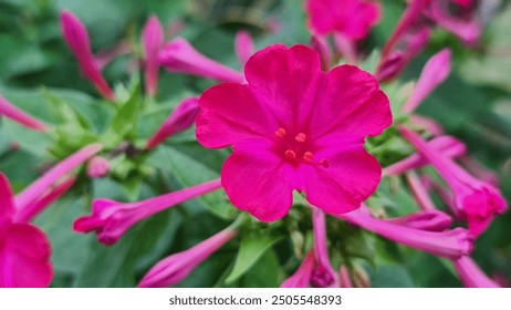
From the camera, how far is the flower petal located at (284, 80)? Use a full sentence. The flower petal located at (284, 80) sits 165 millimetres from the camera.
From the camera, how far is the flower tube located at (134, 212)? Use a full sentence. The flower tube located at (134, 212) sits 182 millimetres from the camera.
From the camera, how far is the leaf located at (250, 254)? Use a full sentence. The leaf located at (250, 254) sits 183 millimetres from the camera.
